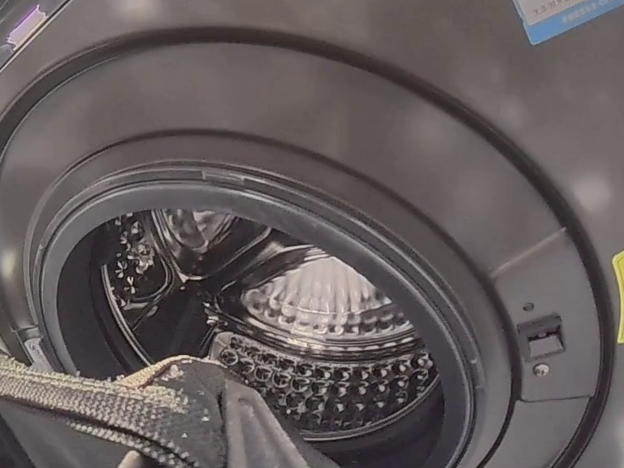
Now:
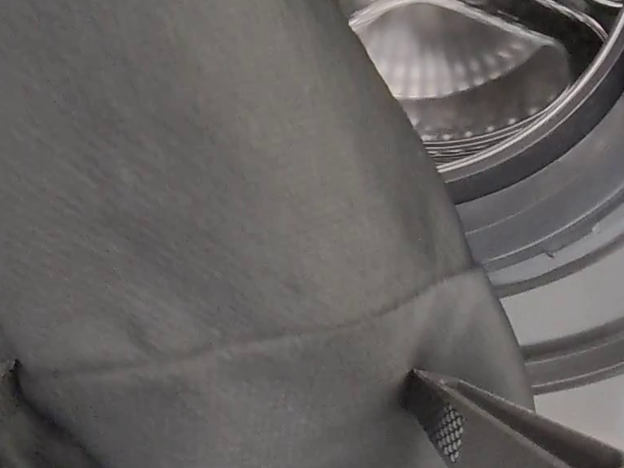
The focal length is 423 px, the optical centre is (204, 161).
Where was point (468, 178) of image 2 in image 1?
[355, 447]
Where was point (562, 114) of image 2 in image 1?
[405, 421]
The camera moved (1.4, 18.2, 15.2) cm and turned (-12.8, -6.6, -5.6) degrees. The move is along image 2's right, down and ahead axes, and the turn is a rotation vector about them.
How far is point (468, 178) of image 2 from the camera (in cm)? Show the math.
Same point in image 1: (355, 447)
Lens distortion: too large to triangulate
Depth ≈ 19.6 cm
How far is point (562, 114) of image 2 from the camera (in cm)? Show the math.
Same point in image 1: (405, 421)
Lens distortion: too large to triangulate
Depth ≈ 15.8 cm
